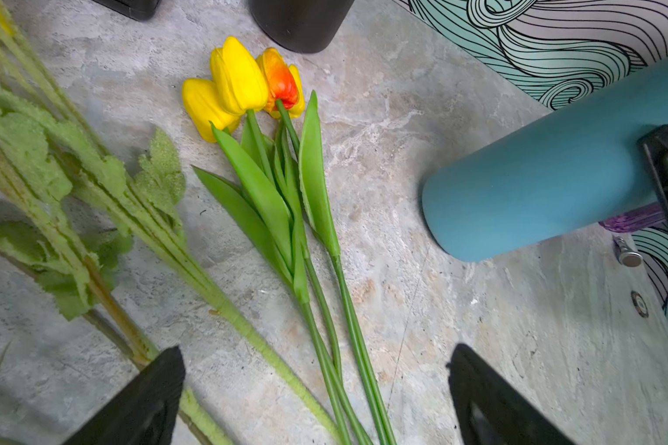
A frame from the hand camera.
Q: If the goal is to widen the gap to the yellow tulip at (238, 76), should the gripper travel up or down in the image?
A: down
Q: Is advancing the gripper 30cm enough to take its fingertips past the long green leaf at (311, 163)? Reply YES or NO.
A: YES
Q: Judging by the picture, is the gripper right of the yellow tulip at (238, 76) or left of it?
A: right
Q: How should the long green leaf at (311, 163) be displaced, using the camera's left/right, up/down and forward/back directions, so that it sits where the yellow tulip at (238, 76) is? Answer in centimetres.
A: left by 4.7, up by 5.1 and back by 3.5
